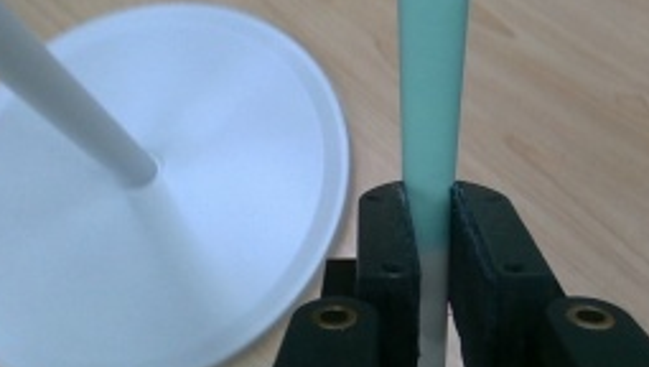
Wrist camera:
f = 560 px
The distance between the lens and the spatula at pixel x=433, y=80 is 0.086 metres.
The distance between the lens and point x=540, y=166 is 0.263 metres.
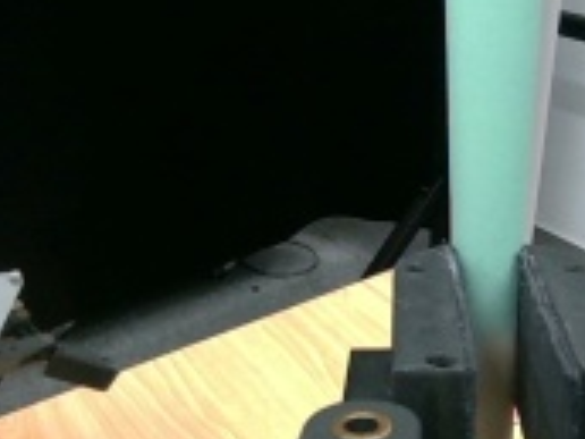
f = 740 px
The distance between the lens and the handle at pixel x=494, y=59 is 0.083 metres.
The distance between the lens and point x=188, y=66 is 1.536 metres.
